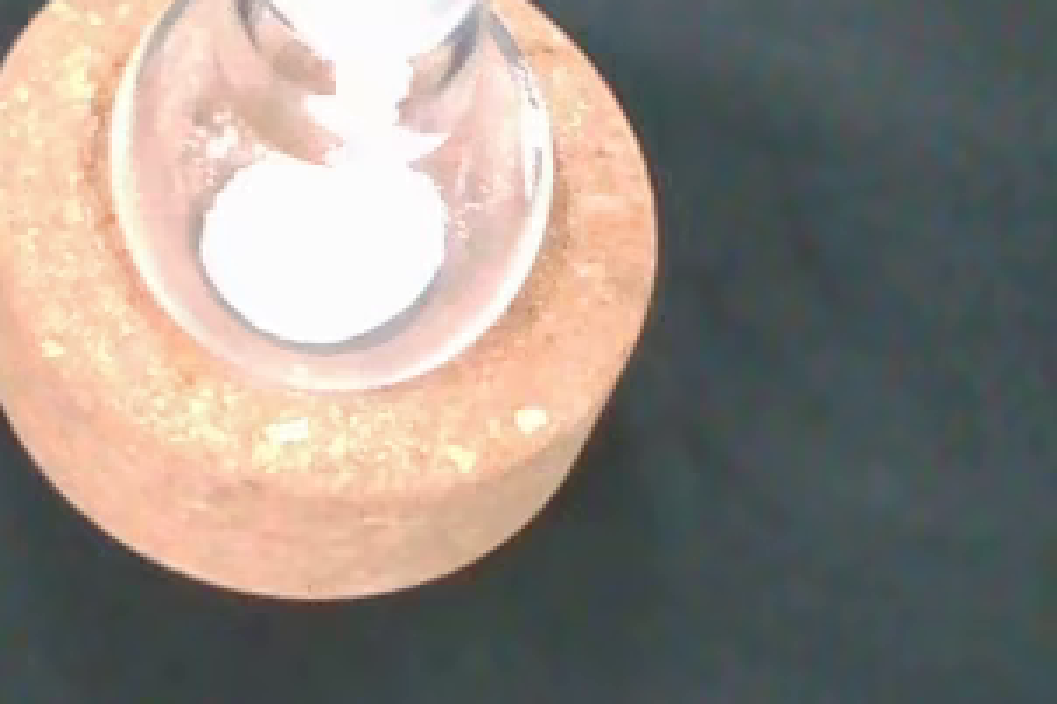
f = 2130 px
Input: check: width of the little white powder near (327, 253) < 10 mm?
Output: No.
